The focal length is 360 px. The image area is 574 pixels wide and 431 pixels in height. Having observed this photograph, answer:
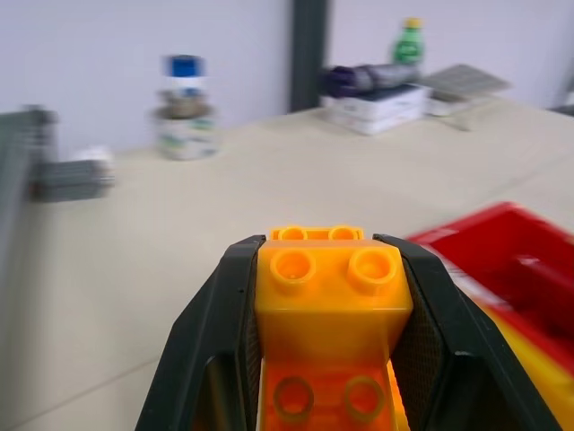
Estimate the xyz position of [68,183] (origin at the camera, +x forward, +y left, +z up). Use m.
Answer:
(0.438, 0.273, 0.041)

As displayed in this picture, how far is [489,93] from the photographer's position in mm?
723

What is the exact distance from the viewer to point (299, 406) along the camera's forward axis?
0.074 metres

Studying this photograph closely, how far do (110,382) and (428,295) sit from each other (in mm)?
248

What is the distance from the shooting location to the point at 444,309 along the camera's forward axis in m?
0.064

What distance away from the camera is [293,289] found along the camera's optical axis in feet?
0.232

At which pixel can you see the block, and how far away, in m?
[331, 306], 0.070 m

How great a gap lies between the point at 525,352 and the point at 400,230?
22.3cm

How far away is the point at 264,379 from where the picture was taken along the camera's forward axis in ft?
0.250

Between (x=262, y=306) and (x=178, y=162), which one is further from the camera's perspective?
(x=178, y=162)

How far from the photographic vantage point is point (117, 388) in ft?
0.778

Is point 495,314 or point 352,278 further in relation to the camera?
point 495,314

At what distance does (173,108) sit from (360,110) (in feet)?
1.015

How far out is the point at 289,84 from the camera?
83.2 centimetres

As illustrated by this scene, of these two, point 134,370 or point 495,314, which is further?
point 134,370

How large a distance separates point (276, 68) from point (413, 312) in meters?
0.816

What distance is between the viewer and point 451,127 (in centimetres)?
66.9

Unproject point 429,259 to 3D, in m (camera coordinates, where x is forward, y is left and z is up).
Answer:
(0.077, -0.031, -0.009)
